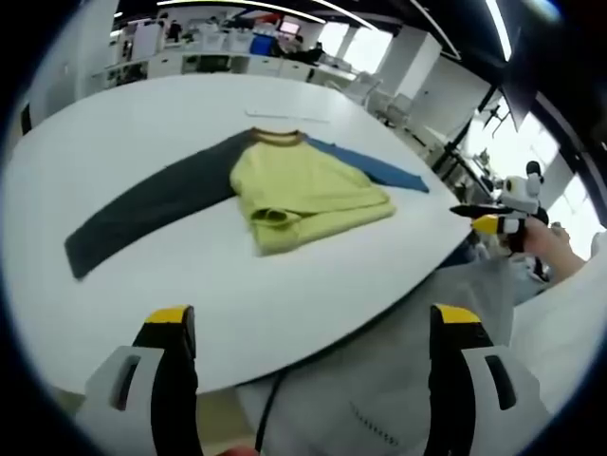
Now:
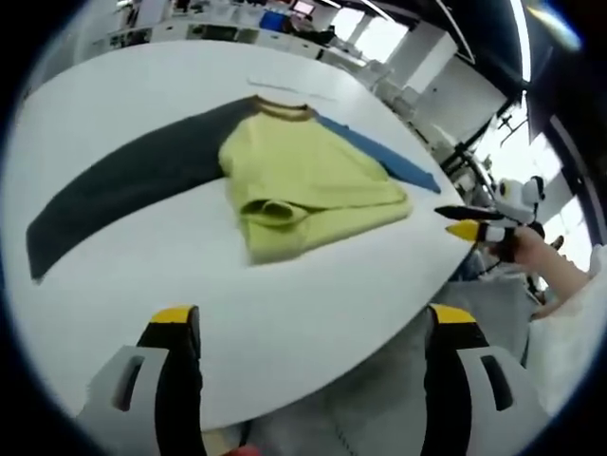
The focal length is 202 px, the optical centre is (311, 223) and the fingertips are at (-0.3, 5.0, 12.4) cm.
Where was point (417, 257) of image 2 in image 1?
[402, 248]
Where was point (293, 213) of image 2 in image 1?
[288, 216]
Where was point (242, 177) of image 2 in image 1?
[249, 194]
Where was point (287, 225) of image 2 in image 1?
[285, 225]
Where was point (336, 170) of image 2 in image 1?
[325, 182]
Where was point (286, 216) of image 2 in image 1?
[283, 218]
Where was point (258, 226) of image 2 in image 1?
[264, 228]
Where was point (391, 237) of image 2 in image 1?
[375, 232]
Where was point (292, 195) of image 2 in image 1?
[288, 204]
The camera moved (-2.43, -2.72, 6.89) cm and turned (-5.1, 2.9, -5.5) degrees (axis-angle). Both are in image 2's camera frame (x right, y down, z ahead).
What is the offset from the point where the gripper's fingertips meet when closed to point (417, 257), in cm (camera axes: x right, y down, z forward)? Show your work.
Same point in image 1: (402, 248)
Lens distortion: too large to triangulate
Depth ≈ 30.3 cm
Right of the camera ≈ 17.8 cm
Down from the camera ≈ 5.8 cm
From the fingertips = (right, down, depth) − fingertips = (17.8, 5.8, 30.3) − (-0.3, 5.0, 12.4) = (18.1, 0.8, 17.9) cm
Between the fingers? no
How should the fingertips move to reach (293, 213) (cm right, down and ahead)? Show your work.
Same point in image 1: (288, 216)
Lens distortion: small
With the camera's turn undone = (288, 216) rotated by (5.1, -2.9, 5.5) degrees = (279, 195)
Parallax in y = 195 − 213 = -18 px
Pixels from centre = 195 − 223 = -28 px
Depth = (focal length × move down − pixels from centre × move ahead) ÷ parallax = (202 × (-2.72) − (-28) × 6.89) ÷ (-18) = (-549.44 − (-192.92)) ÷ (-18) = -356.52 ÷ (-18) = 19.8 cm
Right of the camera = (x − centre x) × depth ÷ focal length = (293 − 311) × 19.8 ÷ 202 = -1.8 cm
Down from the camera = (y − centre y) × depth ÷ focal length = (213 − 223) × 19.8 ÷ 202 = -1.0 cm
From the fingertips = (right, down, depth) − fingertips = (-1.8, -1.0, 19.8) − (-0.3, 5.0, 12.4) = (-1.5, -6.0, 7.4) cm
Between the fingers? no
